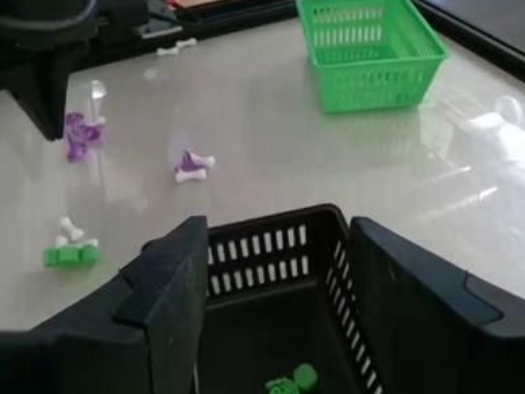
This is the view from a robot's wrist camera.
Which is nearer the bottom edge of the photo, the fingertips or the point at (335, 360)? The point at (335, 360).
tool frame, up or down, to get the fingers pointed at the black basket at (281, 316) Down.
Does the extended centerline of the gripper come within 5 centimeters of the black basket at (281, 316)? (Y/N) N
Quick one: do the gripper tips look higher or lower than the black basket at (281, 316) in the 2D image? Higher.
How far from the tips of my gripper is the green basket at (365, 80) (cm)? 29.4 centimeters.
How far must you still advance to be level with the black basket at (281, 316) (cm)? 11.3 centimeters.
